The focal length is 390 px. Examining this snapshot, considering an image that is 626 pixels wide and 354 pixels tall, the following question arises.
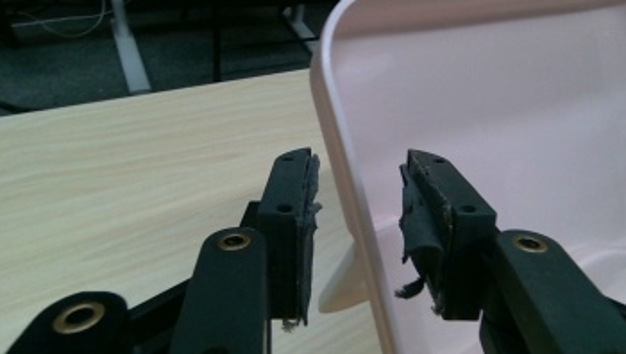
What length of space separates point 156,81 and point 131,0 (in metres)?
0.590

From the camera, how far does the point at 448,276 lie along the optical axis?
0.252 ft

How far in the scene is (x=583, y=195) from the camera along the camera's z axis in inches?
7.63

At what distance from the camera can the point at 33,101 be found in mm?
1235

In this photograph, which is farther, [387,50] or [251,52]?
[251,52]

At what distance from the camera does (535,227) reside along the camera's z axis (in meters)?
0.184

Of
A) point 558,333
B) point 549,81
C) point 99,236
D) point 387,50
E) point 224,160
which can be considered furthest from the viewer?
point 224,160

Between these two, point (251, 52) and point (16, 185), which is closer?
point (16, 185)

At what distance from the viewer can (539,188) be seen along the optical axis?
0.186 m

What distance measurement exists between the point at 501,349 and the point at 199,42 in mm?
1709

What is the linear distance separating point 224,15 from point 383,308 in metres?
1.875

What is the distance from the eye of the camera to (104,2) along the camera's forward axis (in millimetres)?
1638

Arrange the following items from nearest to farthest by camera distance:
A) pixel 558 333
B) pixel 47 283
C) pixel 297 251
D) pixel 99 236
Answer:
pixel 558 333 → pixel 297 251 → pixel 47 283 → pixel 99 236

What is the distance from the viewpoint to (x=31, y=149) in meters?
0.343

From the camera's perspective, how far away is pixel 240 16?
177.7 centimetres

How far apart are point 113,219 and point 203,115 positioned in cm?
14.1

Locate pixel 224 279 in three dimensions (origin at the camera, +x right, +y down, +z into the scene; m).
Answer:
(-0.014, 0.016, 0.061)

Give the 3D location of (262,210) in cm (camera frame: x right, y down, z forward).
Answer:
(-1.0, 0.7, 7.8)

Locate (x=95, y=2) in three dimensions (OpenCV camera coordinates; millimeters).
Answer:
(-926, -745, 1652)

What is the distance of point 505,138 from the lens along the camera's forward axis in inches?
7.12

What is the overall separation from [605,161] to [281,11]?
182.3 centimetres

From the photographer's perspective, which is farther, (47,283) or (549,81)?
(47,283)

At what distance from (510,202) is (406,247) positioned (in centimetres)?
12.3
